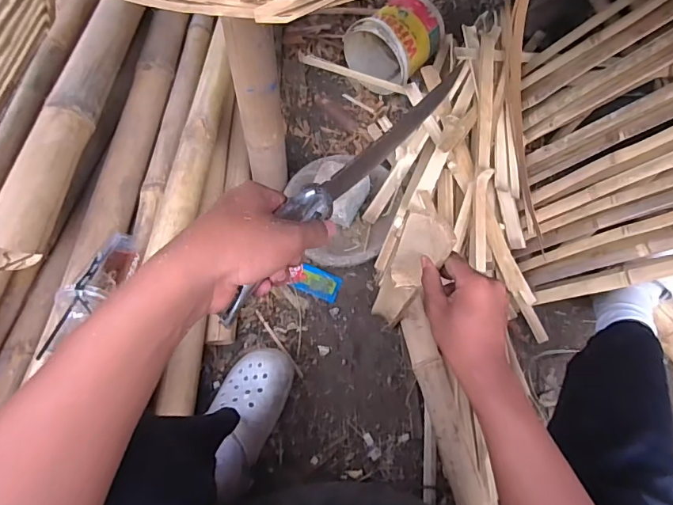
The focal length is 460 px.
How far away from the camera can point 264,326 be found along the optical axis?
893 millimetres

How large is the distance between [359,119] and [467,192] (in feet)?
1.171

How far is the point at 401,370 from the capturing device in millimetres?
855

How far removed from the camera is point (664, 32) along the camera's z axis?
678mm

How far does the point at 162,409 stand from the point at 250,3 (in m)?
0.627

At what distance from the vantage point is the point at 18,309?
77.5cm

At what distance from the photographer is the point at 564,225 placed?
0.790m

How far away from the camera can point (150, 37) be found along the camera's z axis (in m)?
0.933

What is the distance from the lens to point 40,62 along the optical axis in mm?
907

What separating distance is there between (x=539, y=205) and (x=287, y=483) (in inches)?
25.37

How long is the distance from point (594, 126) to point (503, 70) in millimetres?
251

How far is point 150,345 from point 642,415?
0.595 m

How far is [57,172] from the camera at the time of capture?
2.366ft

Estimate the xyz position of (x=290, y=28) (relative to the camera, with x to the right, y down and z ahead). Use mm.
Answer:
(-121, -601, 1158)

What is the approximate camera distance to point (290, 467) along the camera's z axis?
31.46 inches

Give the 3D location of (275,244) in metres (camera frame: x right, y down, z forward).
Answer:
(-0.040, -0.007, 0.308)

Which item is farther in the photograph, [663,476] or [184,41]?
[184,41]

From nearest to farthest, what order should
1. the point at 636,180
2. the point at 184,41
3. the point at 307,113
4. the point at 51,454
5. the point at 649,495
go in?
the point at 51,454, the point at 649,495, the point at 636,180, the point at 184,41, the point at 307,113

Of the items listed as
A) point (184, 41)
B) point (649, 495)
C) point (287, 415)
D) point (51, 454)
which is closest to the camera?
point (51, 454)

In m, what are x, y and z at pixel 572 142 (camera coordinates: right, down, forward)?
(0.438, -0.204, 0.796)

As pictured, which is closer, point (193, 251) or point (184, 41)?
point (193, 251)

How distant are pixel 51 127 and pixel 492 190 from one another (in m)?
0.768

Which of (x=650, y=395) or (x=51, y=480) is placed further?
(x=650, y=395)
